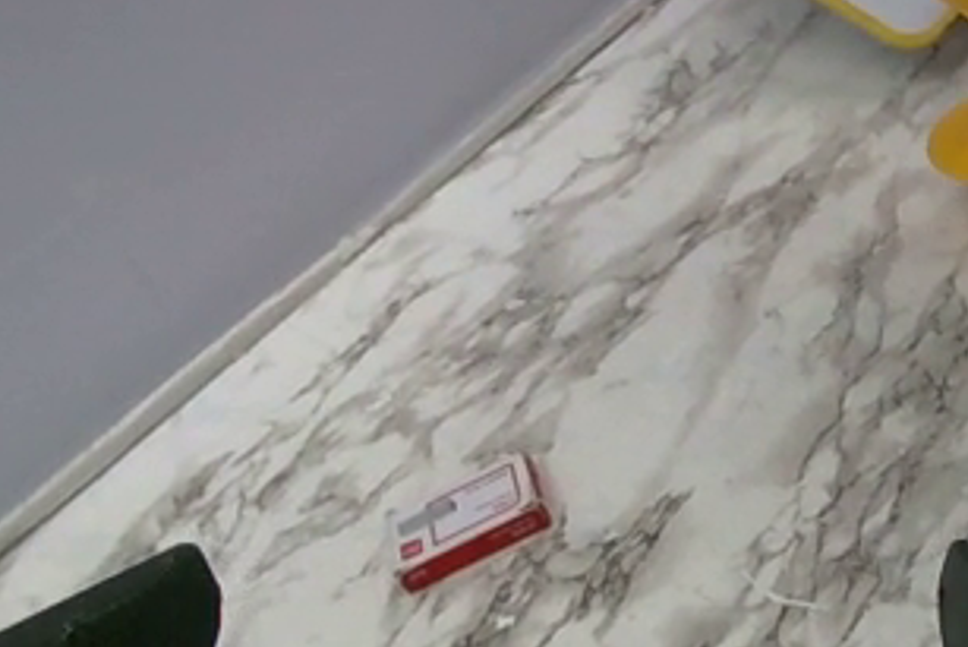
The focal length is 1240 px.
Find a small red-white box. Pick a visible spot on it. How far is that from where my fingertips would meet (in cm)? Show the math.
Where the fingertips would meet: pixel (579, 571), depth ≈ 14.9 cm
Small red-white box: pixel (474, 522), depth ≈ 52.3 cm
Ahead = object depth - fingertip depth = 52.3 - 14.9 = 37.4 cm
Right of the fingertips ≈ -6.2 cm
Down from the fingertips ≈ 2.6 cm
Total distance = sqrt(ahead^2 + right^2 + down^2) = sqrt(37.4^2 + (-6.2)^2 + 2.6^2) = 38.0 cm
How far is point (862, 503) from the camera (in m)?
0.470
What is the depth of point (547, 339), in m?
0.615
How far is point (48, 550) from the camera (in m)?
0.658
